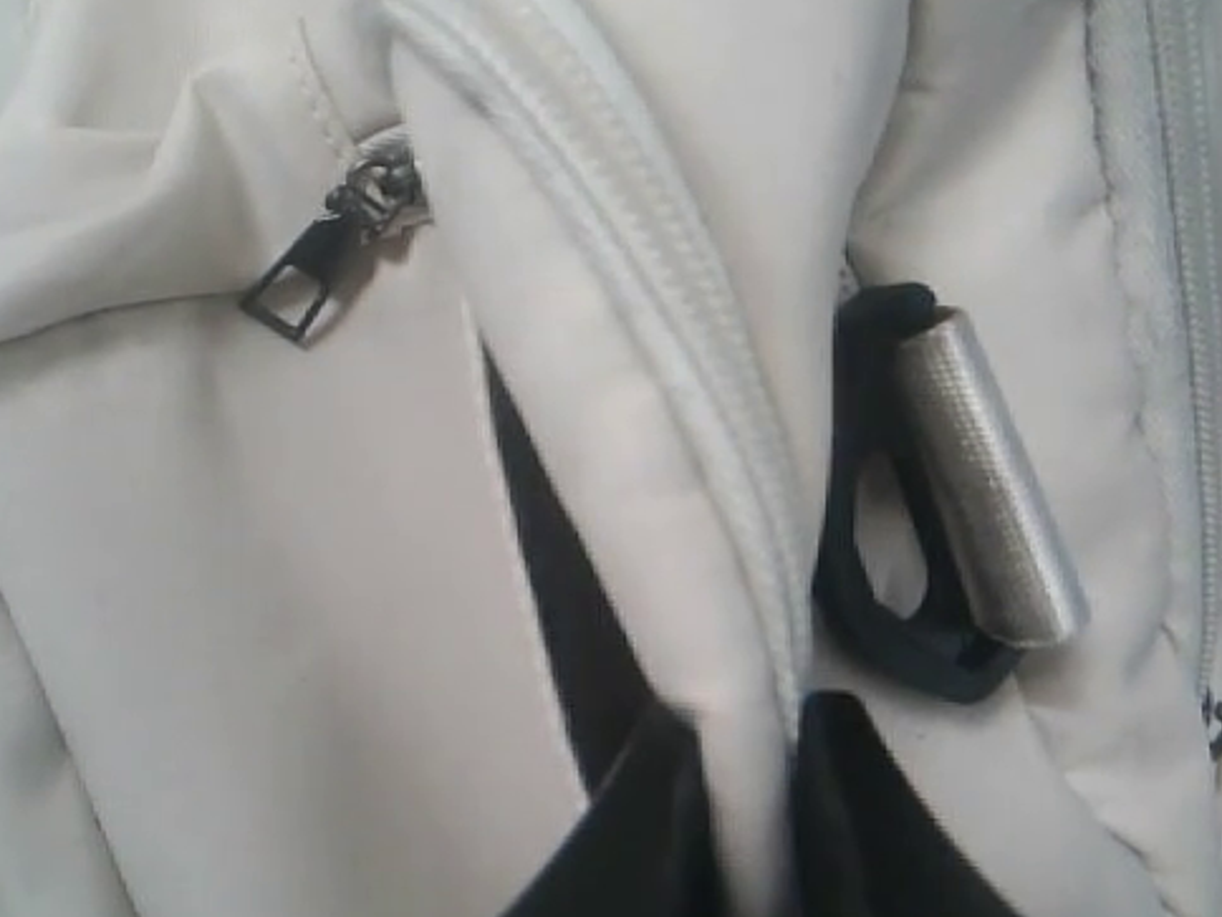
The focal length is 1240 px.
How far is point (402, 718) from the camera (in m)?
0.210
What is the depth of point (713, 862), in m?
0.085
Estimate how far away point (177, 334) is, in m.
0.202
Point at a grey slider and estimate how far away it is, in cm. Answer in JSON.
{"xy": [1026, 597], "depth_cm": 14.4}
